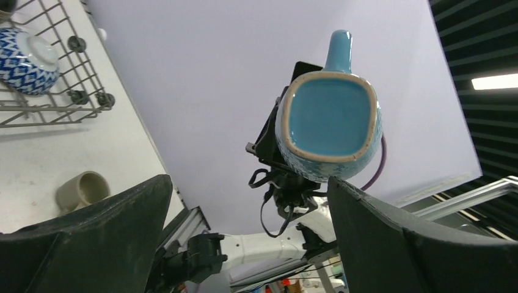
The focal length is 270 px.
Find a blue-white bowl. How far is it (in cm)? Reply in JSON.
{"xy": [29, 68], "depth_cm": 42.4}
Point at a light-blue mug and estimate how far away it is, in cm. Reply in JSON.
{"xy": [328, 119], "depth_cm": 14.1}
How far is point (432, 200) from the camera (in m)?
0.934
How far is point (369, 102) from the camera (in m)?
0.137
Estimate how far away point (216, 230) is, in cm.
90.4
